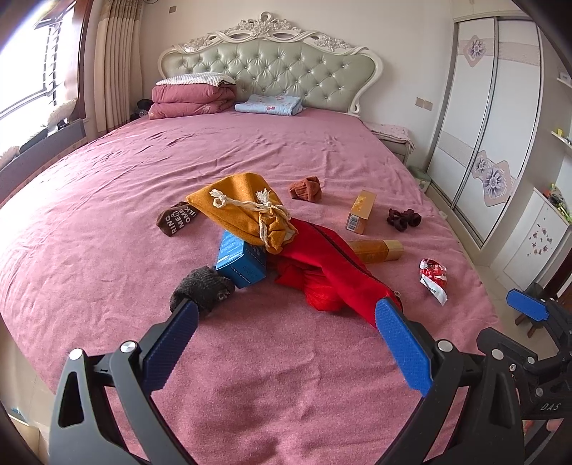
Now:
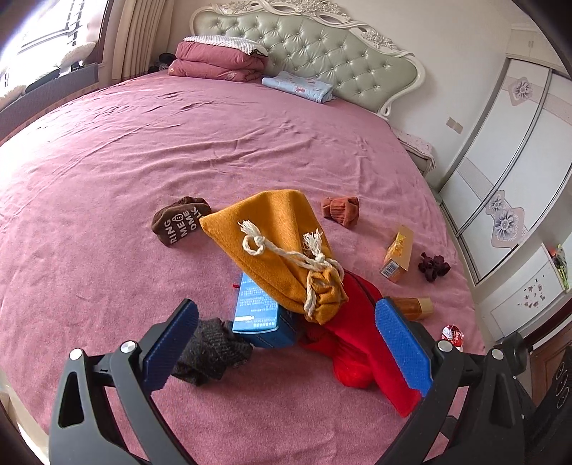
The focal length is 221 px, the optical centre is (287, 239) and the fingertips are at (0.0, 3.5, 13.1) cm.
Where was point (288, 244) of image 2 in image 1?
[245, 200]
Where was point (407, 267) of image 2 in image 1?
[366, 217]
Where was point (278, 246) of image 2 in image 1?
[236, 200]
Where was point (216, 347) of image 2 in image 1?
[203, 278]
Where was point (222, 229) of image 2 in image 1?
[199, 198]
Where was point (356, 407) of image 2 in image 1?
[333, 330]
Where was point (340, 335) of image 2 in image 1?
[296, 258]
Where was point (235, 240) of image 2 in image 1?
[208, 203]
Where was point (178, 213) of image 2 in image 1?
[175, 210]
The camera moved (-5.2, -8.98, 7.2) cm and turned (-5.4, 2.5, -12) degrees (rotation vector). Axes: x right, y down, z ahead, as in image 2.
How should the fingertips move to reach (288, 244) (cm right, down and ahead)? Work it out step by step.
In image 1: (245, 200)
Lens distortion: small
Without the rotation = (245, 200) rotated by (5.4, -2.5, 12) degrees = (245, 169)
Shift in y = 169 − 244 = -75 px
Pixels from centre = 169 − 239 = -70 px
Depth = (focal length × move down − pixels from centre × move ahead) ÷ shift = (221 × (-8.98) − (-70) × 7.2) ÷ (-75) = (-1984.58 − (-504)) ÷ (-75) = -1480.58 ÷ (-75) = 19.7 cm
Right of the camera = (x − centre x) × depth ÷ focal length = (288 − 287) × 19.7 ÷ 221 = 0.1 cm
Down from the camera = (y − centre y) × depth ÷ focal length = (244 − 239) × 19.7 ÷ 221 = 0.4 cm
From the fingertips = (right, down, depth) − fingertips = (0.1, 0.4, 19.7) − (0.0, 3.5, 13.1) = (0.1, -3.1, 6.6) cm
Would closing now pinch that exact spot? no
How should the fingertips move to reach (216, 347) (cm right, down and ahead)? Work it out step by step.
In image 1: (203, 278)
Lens distortion: too large to triangulate
Depth by eye ≈ 16.4 cm
Right of the camera ≈ -6.0 cm
Down from the camera ≈ 9.1 cm
From the fingertips = (right, down, depth) − fingertips = (-6.0, 9.1, 16.4) − (0.0, 3.5, 13.1) = (-6.0, 5.6, 3.3) cm
Would closing now pinch that exact spot? no
